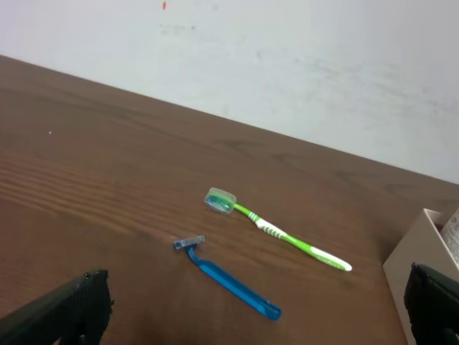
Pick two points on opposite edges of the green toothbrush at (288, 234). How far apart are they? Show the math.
Real size ≈ 18.3 cm
Endpoints: (207, 194), (350, 265)
Size in the image = sqrt((350 - 207)^2 + (265 - 194)^2) = 160 px
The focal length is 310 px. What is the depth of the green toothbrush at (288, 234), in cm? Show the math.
Depth = focal length * real size / size in the image = 310 * 18.3 / 160 = 35.5 cm
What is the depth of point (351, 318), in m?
0.298
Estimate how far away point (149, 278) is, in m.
0.276
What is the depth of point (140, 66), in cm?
56.9
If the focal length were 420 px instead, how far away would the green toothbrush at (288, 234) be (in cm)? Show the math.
Depth = focal length * real size / size in the image = 420 * 18.3 / 160 = 48.0 cm
